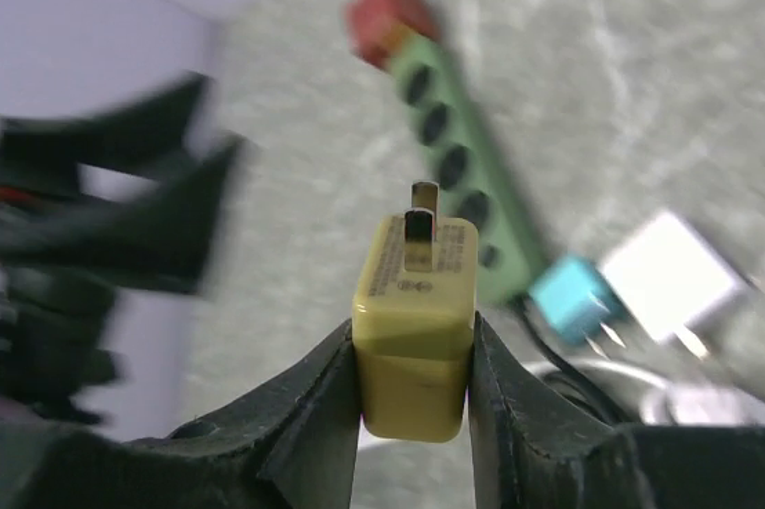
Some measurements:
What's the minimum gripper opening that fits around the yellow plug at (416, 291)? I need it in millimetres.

About 26 millimetres across.

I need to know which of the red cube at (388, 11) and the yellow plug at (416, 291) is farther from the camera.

The red cube is farther.

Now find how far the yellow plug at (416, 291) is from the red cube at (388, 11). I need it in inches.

It comes to 15.2 inches.

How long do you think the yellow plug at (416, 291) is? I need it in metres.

I make the yellow plug at (416, 291) about 0.064 metres.

